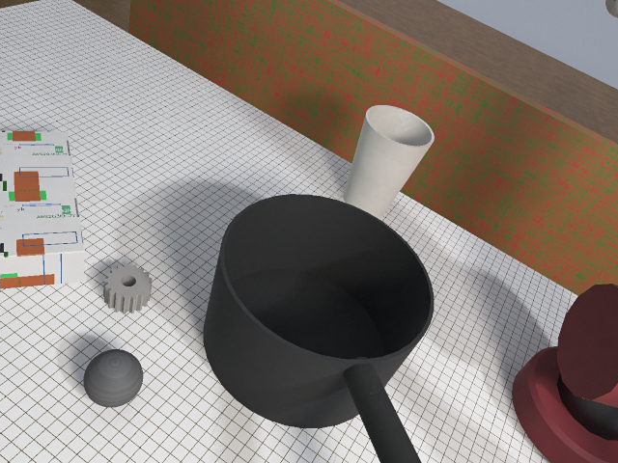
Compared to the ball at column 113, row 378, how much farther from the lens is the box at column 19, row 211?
Along the viewing axis, the box at column 19, row 211 lies beyond the ball at column 113, row 378 by 3.1 inches.
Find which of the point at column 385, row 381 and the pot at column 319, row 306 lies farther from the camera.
Looking at the point at column 385, row 381 and the pot at column 319, row 306, the one further back is the pot at column 319, row 306.
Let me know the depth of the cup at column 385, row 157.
Seen from the camera, the cup at column 385, row 157 lies at a depth of 22.7 inches.
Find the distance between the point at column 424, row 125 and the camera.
From the viewpoint of this photo, the point at column 424, row 125 is 24.0 inches away.
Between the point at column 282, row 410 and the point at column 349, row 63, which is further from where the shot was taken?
When the point at column 349, row 63 and the point at column 282, row 410 are compared by camera distance, the farther is the point at column 349, row 63.
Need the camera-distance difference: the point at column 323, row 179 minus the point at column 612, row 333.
The depth gap between the point at column 612, row 333 and the farther point at column 323, row 179 is 10.0 inches.
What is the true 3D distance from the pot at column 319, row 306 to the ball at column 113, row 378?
Measured point to point, the pot at column 319, row 306 and the ball at column 113, row 378 are 8.0 inches apart.
